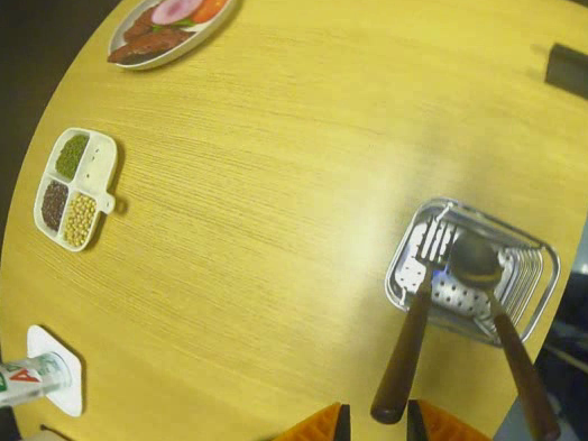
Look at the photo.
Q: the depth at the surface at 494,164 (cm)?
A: 27.8
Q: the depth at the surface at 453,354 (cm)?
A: 26.3
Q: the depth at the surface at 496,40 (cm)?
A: 29.4
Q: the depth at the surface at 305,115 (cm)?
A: 34.1
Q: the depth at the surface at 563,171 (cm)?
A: 25.6
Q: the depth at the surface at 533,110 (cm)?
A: 27.2
